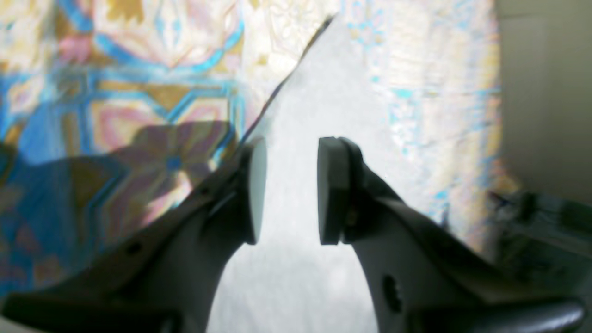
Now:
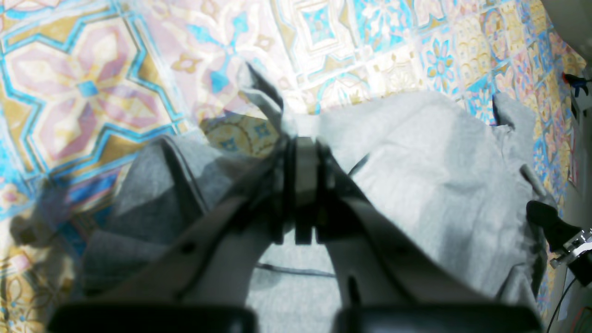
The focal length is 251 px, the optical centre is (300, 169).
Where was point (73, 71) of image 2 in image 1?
[168, 143]
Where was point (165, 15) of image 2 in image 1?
[262, 103]
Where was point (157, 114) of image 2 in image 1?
hidden
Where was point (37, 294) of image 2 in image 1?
out of view
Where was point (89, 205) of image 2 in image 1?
hidden
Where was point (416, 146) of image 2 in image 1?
hidden
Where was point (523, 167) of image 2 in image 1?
hidden
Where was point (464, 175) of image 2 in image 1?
hidden
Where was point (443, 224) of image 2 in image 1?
hidden
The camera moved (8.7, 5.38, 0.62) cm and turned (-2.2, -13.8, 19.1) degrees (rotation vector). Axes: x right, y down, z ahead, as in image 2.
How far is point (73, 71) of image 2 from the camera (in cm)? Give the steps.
Same point in image 1: (168, 143)
Lens distortion: small
Corrected for the turn = (168, 143) rotated by (2.2, 13.8, -19.1) degrees = (234, 167)
Parallax in x = 234 - 73 = 161 px
Pixels from centre = 234 - 300 = -66 px
Depth = (focal length × move right - pixels from centre × move ahead) / parallax = (251 × 8.7 - (-66) × 0.62) / 161 = (2183.7 - (-40.92)) / 161 = 2224.62 / 161 = 13.8 cm
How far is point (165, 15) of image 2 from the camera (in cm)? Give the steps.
Same point in image 1: (262, 103)
Lens distortion: small
Corrected for the turn = (262, 103) rotated by (2.2, 13.8, -19.1) degrees = (301, 100)
Parallax in x = 301 - 165 = 136 px
Pixels from centre = 301 - 300 = 1 px
Depth = (focal length × move right - pixels from centre × move ahead) / parallax = (251 × 8.7 - 1 × 0.62) / 136 = (2183.7 - 0.62) / 136 = 2183.08 / 136 = 16.1 cm
